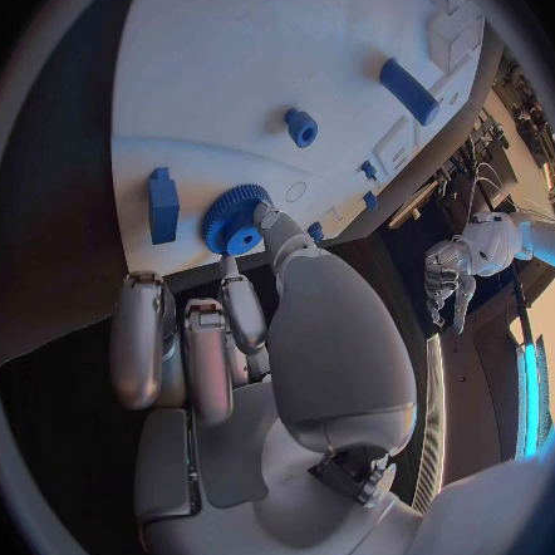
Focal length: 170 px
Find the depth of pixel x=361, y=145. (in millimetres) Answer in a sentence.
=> Seen from the camera, pixel x=361, y=145 lies at a depth of 137 millimetres.
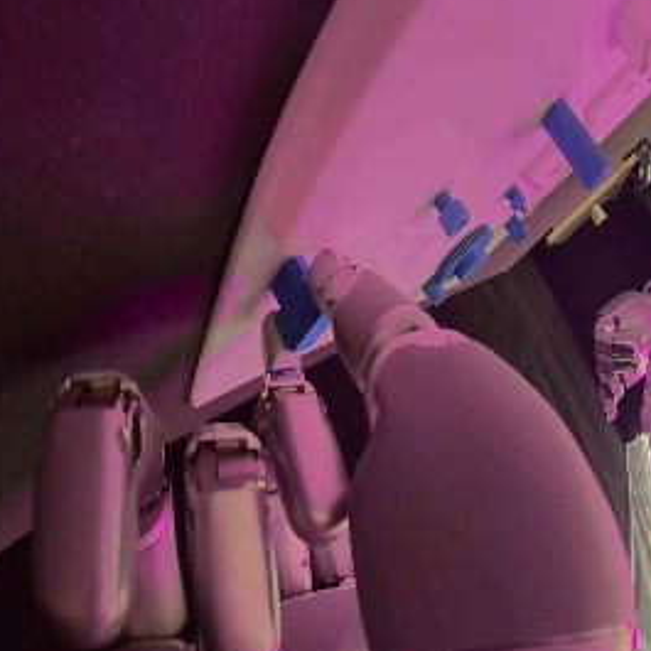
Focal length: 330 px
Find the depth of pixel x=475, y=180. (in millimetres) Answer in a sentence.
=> Seen from the camera, pixel x=475, y=180 lies at a depth of 150 millimetres.
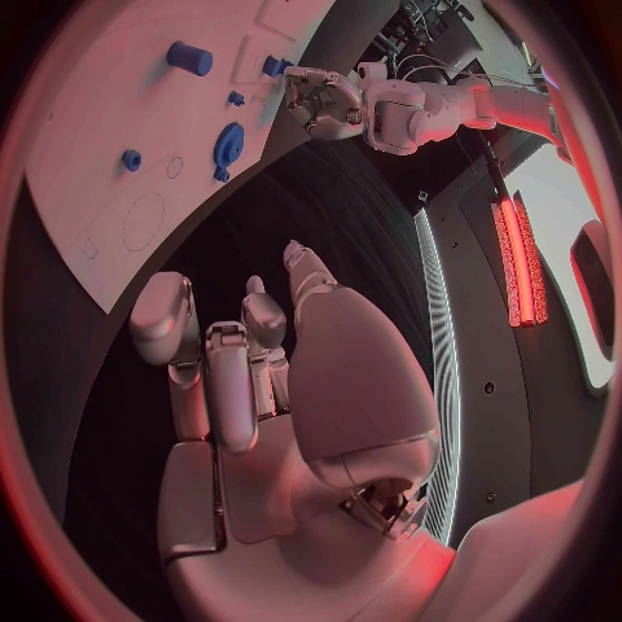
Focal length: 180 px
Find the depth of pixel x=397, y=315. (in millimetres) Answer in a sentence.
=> Seen from the camera, pixel x=397, y=315 lies at a depth of 1039 millimetres.
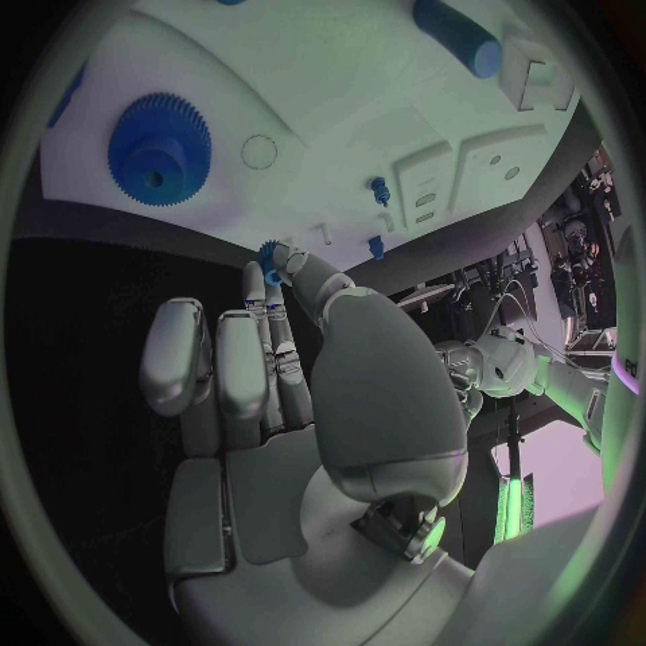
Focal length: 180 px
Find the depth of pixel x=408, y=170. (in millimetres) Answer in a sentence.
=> Seen from the camera, pixel x=408, y=170 lies at a depth of 117 millimetres.
